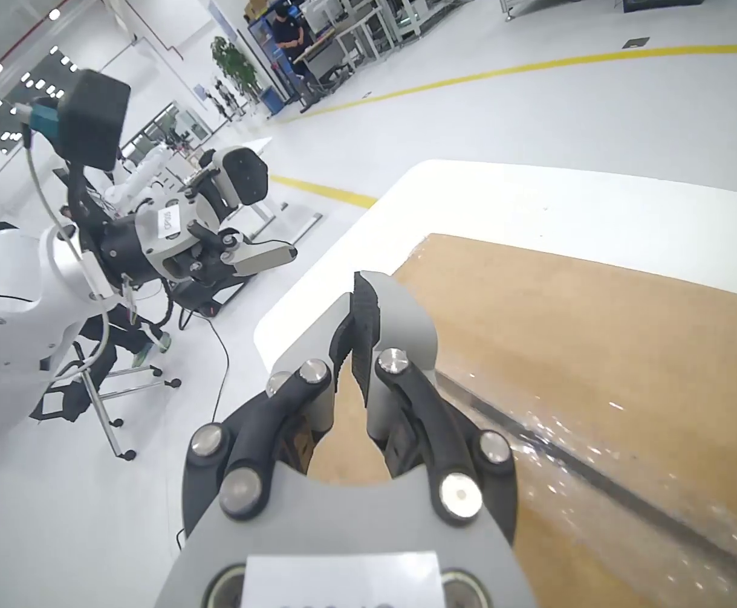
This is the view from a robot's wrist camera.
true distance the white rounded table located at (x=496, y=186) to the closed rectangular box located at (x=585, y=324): 42.3 centimetres.
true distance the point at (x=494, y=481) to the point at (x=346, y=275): 53.9 centimetres.
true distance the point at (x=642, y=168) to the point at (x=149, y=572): 262.1 centimetres.
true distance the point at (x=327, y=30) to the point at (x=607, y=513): 591.6 centimetres.
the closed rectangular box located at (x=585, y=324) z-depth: 16.5 centimetres.
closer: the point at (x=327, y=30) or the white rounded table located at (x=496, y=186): The white rounded table located at (x=496, y=186).
